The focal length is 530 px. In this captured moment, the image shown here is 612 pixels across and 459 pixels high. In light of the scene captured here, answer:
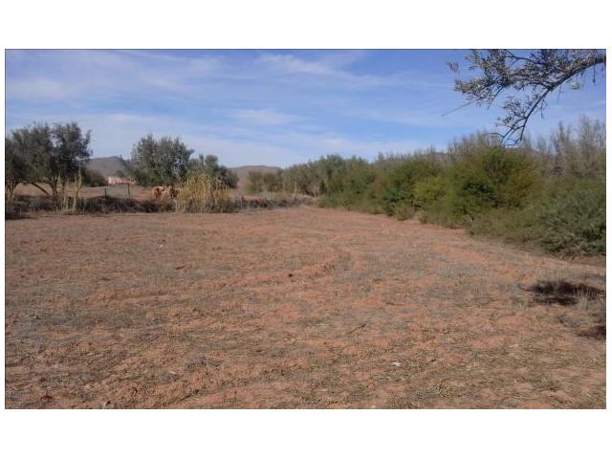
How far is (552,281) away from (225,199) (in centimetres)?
2366

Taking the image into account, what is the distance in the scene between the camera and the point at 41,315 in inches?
254

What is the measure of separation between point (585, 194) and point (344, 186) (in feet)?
86.6

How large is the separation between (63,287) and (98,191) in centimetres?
2695

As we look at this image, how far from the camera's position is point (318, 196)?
4781 cm

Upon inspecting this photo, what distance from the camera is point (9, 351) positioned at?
17.0ft

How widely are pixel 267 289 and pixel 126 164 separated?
30.0m

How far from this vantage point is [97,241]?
13.4 metres

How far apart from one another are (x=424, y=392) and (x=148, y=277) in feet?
19.1

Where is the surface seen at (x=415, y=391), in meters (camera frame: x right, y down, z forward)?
(0.90, 1.33, 4.34)

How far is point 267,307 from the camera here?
7.09m

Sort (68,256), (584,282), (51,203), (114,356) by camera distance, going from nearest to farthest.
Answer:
(114,356) → (584,282) → (68,256) → (51,203)

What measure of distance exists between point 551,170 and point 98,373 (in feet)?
78.7

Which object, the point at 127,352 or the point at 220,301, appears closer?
the point at 127,352

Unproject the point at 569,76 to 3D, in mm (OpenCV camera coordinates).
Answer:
(2566, -1495, 5148)

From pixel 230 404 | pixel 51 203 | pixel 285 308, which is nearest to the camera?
pixel 230 404

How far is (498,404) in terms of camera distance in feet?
13.6

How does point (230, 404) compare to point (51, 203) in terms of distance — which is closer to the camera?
point (230, 404)

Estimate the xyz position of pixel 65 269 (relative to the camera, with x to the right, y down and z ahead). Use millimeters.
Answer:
(-4276, 706, 9398)

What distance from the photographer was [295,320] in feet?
21.2

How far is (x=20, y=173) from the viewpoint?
26.2 meters

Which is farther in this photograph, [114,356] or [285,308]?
[285,308]

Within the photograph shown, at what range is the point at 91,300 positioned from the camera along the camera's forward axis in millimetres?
7207
